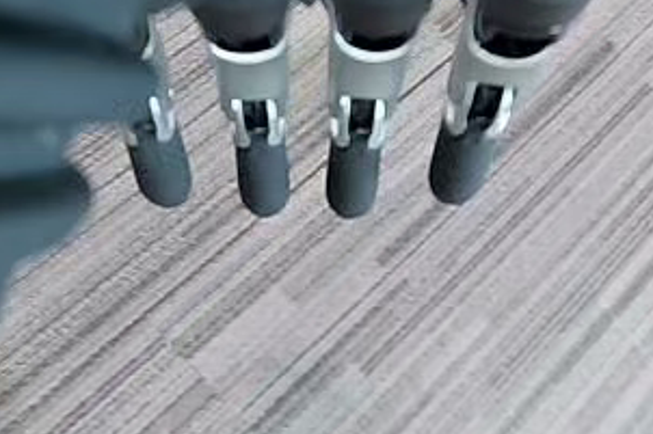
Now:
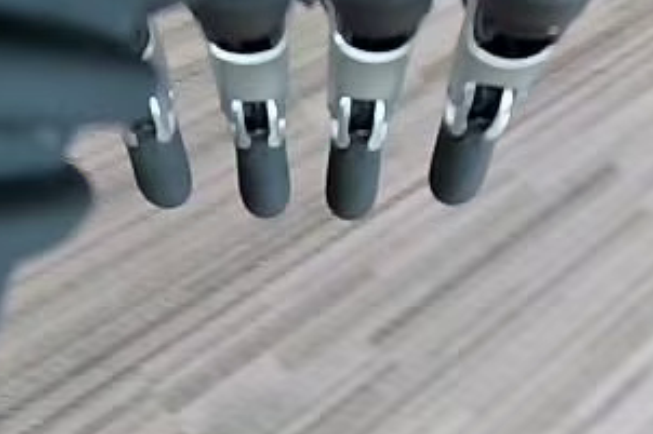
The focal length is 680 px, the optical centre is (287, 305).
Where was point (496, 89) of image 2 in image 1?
on the gripper
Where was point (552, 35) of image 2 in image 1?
on the gripper
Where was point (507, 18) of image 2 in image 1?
on the gripper
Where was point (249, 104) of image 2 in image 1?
on the gripper
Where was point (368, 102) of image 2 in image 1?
on the gripper
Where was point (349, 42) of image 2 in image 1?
on the gripper
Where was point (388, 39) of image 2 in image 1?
on the gripper
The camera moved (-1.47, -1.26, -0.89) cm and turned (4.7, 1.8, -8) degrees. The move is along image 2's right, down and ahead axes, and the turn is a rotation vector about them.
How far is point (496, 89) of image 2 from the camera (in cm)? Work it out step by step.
Same point in image 1: it moves with the camera, so can't triangulate
Depth by eye ≈ 13.3 cm
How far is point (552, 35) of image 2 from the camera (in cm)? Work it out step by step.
Same point in image 1: it moves with the camera, so can't triangulate
Depth by eye ≈ 11.1 cm
